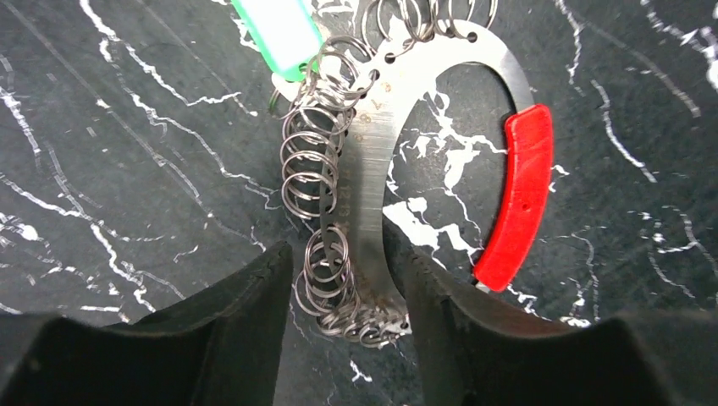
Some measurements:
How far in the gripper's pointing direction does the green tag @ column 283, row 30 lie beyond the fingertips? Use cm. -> 5.3 centimetres
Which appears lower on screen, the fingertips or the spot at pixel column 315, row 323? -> the spot at pixel column 315, row 323
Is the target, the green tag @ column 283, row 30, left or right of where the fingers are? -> left
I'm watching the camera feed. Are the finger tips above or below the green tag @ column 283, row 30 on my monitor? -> below
